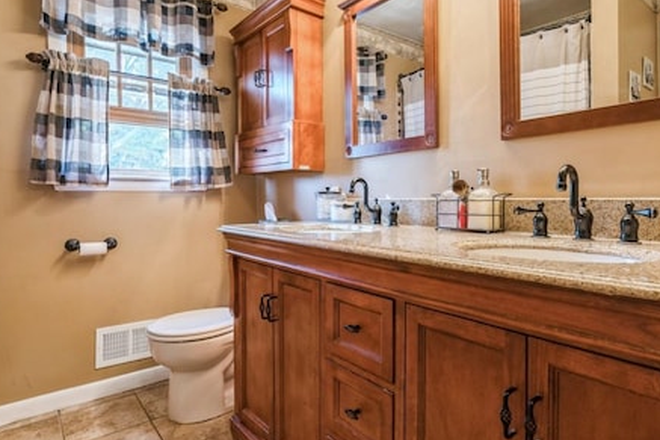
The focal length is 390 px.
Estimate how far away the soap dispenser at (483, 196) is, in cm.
130.8
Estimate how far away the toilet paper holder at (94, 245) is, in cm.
203.7
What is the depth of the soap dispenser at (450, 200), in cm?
142.3
